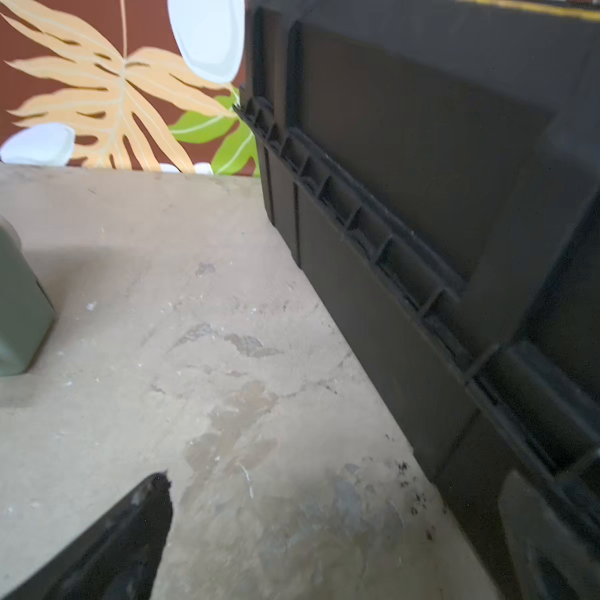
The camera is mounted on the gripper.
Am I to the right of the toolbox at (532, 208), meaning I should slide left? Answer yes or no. no
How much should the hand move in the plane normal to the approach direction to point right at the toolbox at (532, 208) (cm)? right: 4.5 centimetres and up: 7.1 centimetres
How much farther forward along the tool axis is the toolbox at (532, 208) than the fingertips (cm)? 1.6 centimetres
